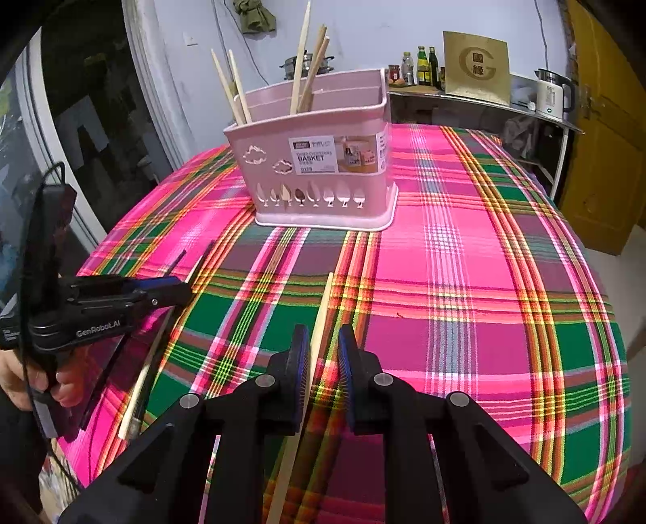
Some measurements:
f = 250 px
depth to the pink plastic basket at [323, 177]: 19.9 cm
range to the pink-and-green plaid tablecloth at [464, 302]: 14.9 cm
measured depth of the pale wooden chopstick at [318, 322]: 16.1 cm
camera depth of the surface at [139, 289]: 15.4 cm
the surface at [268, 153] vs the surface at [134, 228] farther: the surface at [134, 228]
